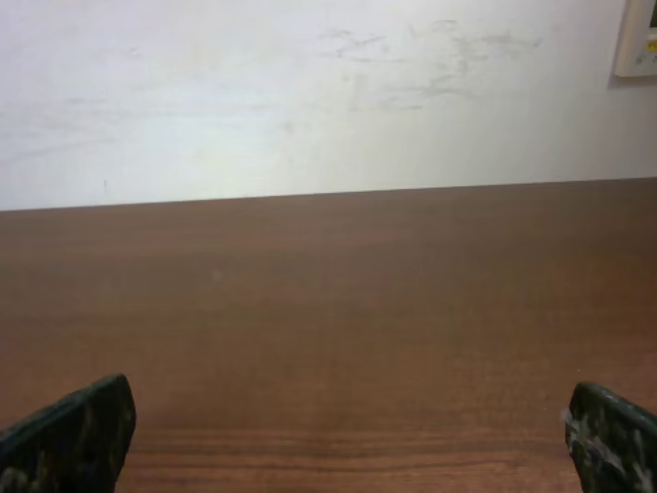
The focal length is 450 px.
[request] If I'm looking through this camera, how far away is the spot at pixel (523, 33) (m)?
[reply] 0.521 metres
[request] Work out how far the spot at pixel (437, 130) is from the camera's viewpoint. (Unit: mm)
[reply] 583 millimetres
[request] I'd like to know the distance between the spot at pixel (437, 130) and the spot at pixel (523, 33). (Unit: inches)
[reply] 6.0 inches
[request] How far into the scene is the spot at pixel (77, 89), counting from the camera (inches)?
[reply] 22.7 inches
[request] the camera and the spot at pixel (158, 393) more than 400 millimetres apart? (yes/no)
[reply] No
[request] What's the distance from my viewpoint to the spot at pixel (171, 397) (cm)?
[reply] 33.0 centimetres
